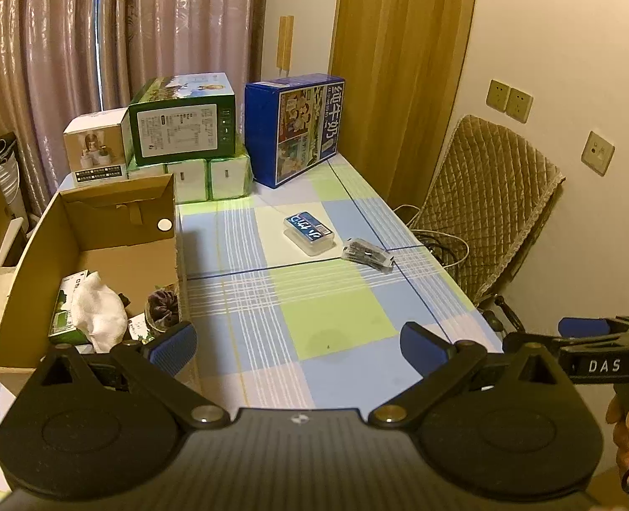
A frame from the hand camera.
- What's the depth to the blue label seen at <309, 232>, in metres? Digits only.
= 0.533
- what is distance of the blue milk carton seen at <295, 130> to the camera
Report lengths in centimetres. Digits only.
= 64.7
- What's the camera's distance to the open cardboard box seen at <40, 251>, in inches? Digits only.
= 12.0
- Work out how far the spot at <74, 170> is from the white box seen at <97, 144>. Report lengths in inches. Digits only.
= 3.2
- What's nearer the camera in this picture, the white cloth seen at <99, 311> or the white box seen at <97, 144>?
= white cloth
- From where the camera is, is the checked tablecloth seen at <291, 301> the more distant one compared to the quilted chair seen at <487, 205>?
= No.
